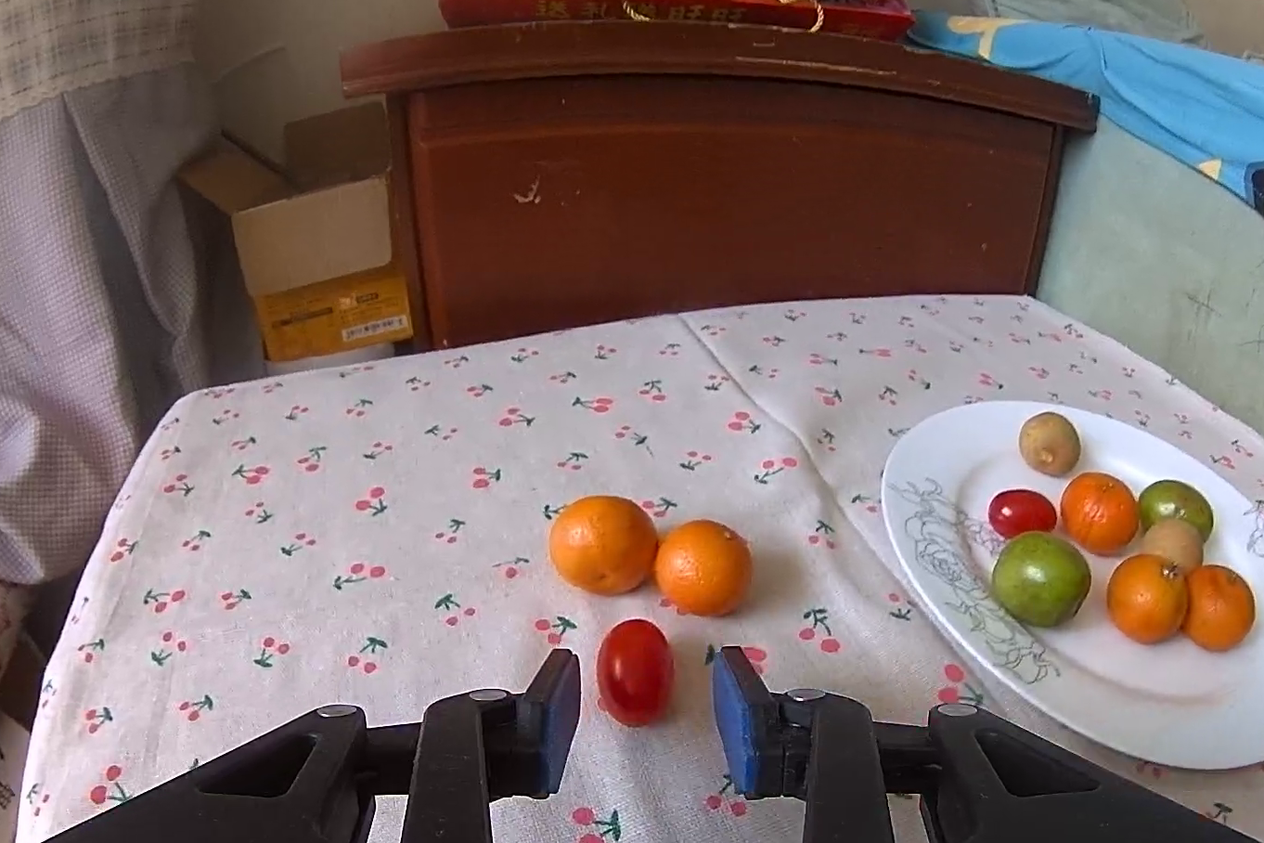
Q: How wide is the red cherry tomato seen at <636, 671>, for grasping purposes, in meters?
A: 0.020m
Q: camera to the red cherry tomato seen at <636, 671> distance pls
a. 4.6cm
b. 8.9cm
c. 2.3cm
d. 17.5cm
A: d.
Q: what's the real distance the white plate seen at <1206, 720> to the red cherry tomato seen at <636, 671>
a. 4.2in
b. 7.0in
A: b.
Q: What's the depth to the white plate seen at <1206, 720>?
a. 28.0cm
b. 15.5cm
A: b.
